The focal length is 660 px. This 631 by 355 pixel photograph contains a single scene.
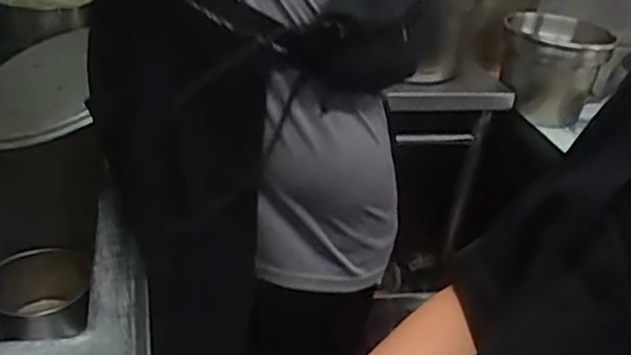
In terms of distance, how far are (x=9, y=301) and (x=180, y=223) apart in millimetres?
661

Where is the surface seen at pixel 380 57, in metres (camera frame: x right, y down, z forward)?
(0.067, -0.123, 0.685)

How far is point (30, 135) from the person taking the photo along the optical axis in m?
0.946

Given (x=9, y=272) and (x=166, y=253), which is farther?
(x=9, y=272)

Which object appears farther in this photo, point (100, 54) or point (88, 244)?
point (88, 244)

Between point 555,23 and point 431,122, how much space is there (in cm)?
39.5

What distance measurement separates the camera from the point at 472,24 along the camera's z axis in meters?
1.534

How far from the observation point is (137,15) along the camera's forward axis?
674mm

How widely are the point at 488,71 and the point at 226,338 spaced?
1089 millimetres

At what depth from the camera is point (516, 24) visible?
1.467 m

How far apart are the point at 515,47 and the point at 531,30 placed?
0.090 metres

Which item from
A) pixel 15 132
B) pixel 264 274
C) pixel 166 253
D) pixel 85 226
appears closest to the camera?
pixel 166 253

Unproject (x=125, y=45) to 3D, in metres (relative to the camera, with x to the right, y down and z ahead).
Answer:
(-0.202, -0.140, 0.696)

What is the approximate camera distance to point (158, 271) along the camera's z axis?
68.2 cm

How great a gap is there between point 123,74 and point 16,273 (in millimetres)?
583

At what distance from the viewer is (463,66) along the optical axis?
1.540 m

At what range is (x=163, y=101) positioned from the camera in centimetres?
78.9

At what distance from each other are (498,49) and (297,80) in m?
1.055

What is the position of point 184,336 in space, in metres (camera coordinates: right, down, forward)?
(-0.149, 0.181, 0.750)

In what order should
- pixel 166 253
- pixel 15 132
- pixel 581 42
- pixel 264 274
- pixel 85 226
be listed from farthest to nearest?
pixel 581 42 → pixel 85 226 → pixel 15 132 → pixel 264 274 → pixel 166 253

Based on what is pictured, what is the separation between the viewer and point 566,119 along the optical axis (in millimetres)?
1446

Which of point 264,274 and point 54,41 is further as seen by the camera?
point 54,41

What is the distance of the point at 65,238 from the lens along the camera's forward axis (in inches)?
43.12
